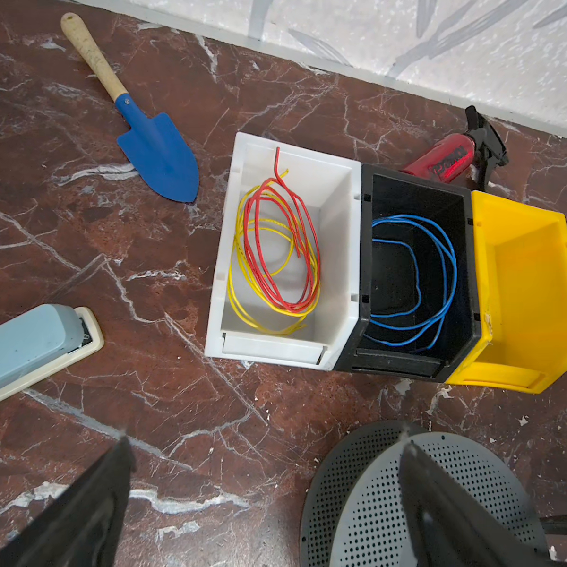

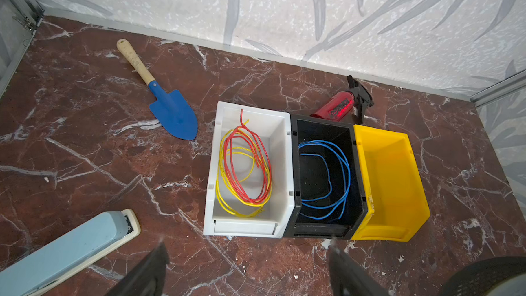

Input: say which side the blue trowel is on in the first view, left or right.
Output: left
